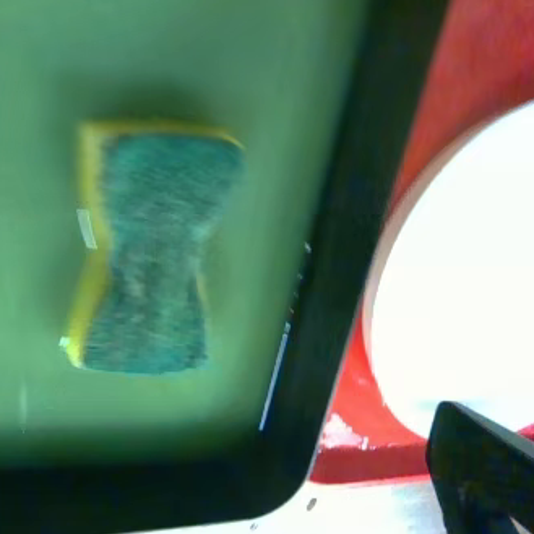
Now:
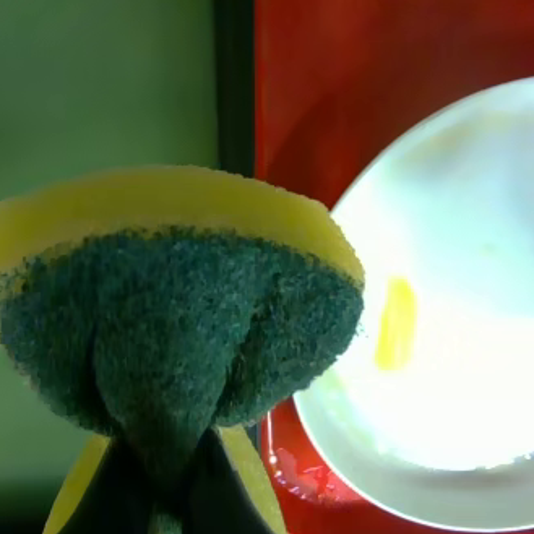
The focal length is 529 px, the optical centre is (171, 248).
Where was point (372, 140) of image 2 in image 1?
[436, 153]
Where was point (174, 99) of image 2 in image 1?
[313, 81]
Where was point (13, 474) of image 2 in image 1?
[67, 417]
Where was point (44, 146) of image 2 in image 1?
[193, 95]
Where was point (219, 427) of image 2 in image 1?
on the gripper
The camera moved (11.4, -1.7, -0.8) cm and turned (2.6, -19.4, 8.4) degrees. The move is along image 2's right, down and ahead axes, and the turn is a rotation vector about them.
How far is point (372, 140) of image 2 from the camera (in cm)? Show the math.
Same point in image 1: (436, 153)
Lens distortion: small
Corrected for the turn = (436, 153) rotated by (-2.6, 19.4, -8.4) degrees = (691, 92)
Shift in x = 691 − 372 = 319 px
Pixels from centre = 691 − 171 = 520 px
Depth = (focal length × move right − pixels from centre × move ahead) ÷ shift = (529 × 11.4 − 520 × (-0.8)) ÷ 319 = (6030.6 − (-416)) ÷ 319 = 6446.6 ÷ 319 = 20.2 cm
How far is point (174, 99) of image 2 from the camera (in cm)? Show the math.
Same point in image 1: (313, 81)
Lens distortion: small
Corrected for the turn = (313, 81) rotated by (-2.6, 19.4, -8.4) degrees = (498, 47)
Shift in x = 498 − 174 = 324 px
Pixels from centre = 498 − 171 = 327 px
Depth = (focal length × move right − pixels from centre × move ahead) ÷ shift = (529 × 11.4 − 327 × (-0.8)) ÷ 324 = (6030.6 − (-261.6)) ÷ 324 = 6292.2 ÷ 324 = 19.4 cm
